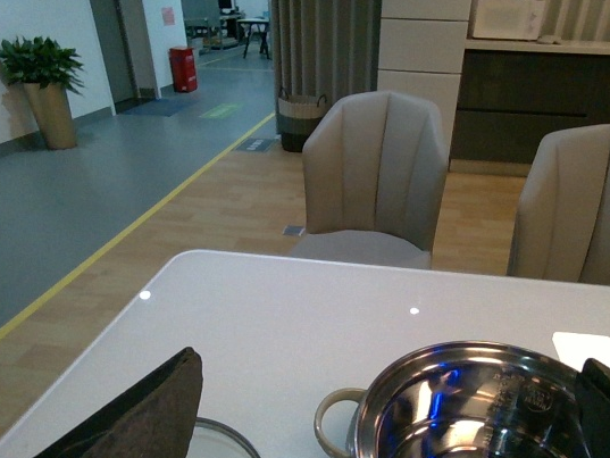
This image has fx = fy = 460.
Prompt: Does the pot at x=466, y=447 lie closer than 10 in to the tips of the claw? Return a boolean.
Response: false

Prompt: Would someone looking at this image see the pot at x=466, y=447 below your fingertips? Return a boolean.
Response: true

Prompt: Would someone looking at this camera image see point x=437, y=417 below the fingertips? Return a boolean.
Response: true

